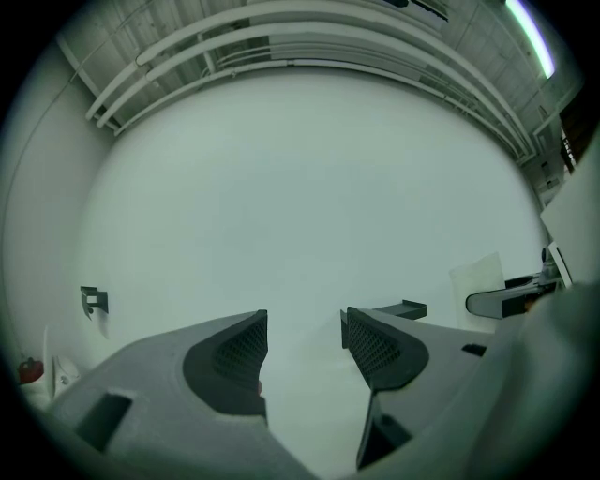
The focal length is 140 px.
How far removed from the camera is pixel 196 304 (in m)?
0.300

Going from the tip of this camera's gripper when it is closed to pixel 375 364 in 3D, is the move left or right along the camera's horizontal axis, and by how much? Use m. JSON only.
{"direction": "right", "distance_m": 0.030}

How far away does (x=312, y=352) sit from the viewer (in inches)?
10.98

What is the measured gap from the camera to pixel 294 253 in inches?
13.14

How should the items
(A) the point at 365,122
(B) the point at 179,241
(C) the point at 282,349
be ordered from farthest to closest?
(A) the point at 365,122 → (B) the point at 179,241 → (C) the point at 282,349

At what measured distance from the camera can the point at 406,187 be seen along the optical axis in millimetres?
385

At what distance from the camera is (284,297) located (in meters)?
0.310

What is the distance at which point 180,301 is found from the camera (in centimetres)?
30.0

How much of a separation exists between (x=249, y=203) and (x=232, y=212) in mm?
55

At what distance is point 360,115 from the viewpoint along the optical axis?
48.2 cm

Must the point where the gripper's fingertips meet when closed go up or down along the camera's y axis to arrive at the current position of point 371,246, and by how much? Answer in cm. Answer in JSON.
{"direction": "up", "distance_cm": 3.7}

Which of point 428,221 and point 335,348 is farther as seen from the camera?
point 428,221

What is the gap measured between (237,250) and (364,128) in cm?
63.9

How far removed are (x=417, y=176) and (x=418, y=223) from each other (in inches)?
7.64

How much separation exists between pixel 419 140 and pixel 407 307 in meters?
0.716

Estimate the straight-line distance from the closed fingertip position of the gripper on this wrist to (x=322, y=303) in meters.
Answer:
0.222

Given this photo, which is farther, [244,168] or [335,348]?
[244,168]

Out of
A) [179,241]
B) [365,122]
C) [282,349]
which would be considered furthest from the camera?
[365,122]

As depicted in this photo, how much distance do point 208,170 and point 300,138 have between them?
0.336 m

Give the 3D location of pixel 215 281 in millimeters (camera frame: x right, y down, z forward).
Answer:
(-219, 106, 316)

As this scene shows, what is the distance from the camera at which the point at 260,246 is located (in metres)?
0.338

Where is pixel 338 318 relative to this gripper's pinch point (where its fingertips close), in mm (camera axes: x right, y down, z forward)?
(77, 129, 189)

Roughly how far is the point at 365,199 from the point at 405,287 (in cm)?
26.3

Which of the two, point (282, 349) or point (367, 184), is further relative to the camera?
point (367, 184)

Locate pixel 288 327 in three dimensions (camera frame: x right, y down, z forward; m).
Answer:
(-0.032, 0.202, 0.293)

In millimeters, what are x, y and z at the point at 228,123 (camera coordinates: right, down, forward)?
(-323, -510, 473)

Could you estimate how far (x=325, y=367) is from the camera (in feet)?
0.878
